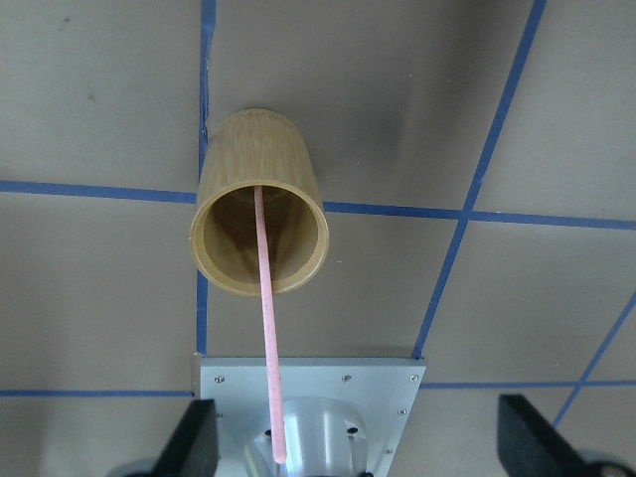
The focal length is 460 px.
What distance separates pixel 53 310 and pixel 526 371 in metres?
0.53

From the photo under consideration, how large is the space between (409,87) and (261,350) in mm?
302

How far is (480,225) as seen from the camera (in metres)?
0.44

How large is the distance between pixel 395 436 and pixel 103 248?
0.42 m

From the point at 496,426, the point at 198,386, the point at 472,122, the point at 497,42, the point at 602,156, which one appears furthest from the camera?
the point at 496,426

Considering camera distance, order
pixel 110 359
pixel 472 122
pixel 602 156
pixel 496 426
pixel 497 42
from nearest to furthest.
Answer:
1. pixel 497 42
2. pixel 472 122
3. pixel 602 156
4. pixel 110 359
5. pixel 496 426

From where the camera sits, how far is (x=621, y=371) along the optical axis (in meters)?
0.59

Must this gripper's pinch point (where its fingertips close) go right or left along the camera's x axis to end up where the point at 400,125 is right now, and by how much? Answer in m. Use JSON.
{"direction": "right", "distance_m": 0.054}

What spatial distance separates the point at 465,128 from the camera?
1.259ft

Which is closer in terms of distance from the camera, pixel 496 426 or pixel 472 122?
pixel 472 122

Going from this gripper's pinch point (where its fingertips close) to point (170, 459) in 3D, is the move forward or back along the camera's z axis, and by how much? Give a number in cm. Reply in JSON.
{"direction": "back", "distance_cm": 4.9}

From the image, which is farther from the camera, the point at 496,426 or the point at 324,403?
the point at 496,426

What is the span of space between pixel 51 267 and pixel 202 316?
0.14 meters

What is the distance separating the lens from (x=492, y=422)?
2.017 feet

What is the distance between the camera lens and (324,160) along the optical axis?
0.38 meters

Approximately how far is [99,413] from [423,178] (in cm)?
43.3

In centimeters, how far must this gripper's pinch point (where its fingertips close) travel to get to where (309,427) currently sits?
38.2

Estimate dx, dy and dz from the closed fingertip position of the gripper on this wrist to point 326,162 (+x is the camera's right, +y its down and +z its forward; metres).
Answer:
(-0.006, -0.121, 0.225)

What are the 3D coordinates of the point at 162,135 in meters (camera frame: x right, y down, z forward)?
(-0.122, -0.079, 0.357)

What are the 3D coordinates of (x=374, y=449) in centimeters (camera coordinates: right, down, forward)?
(7.0, 27.4, 59.9)

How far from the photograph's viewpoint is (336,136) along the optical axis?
14.72 inches

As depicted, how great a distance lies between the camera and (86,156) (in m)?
0.36

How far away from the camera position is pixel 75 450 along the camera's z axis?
543mm

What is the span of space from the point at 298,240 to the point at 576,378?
0.47 metres

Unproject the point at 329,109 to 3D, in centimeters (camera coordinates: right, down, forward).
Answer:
(0.7, -10.1, 36.1)

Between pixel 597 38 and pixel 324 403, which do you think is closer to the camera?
pixel 597 38

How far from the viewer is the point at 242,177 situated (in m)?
0.25
